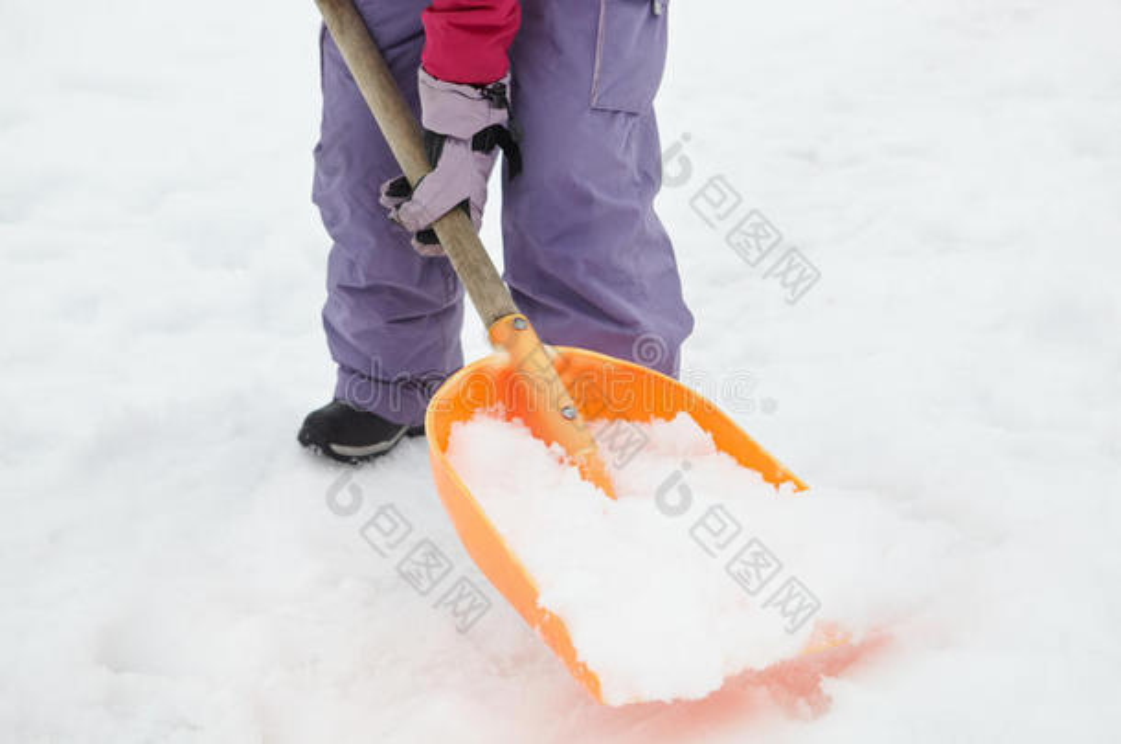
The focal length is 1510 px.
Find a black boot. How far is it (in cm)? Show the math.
Pixel: (351, 432)
Edge pixels: (300, 430), (423, 432)
Size in the image = sqrt((423 - 300)^2 + (432 - 430)^2) = 123 px
Physical size: about 11.0 cm
Depth = focal length * physical size / size in the image = 1510 * 11.0 / 123 = 135.0 cm
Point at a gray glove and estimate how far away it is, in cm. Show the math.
Pixel: (454, 157)
Edge pixels: (414, 247), (506, 76)
Size in the image = sqrt((506 - 414)^2 + (247 - 76)^2) = 194 px
Physical size: about 15.0 cm
Depth = focal length * physical size / size in the image = 1510 * 15.0 / 194 = 116.8 cm
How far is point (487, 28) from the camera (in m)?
1.126
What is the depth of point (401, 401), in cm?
136.5
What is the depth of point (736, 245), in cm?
173.0
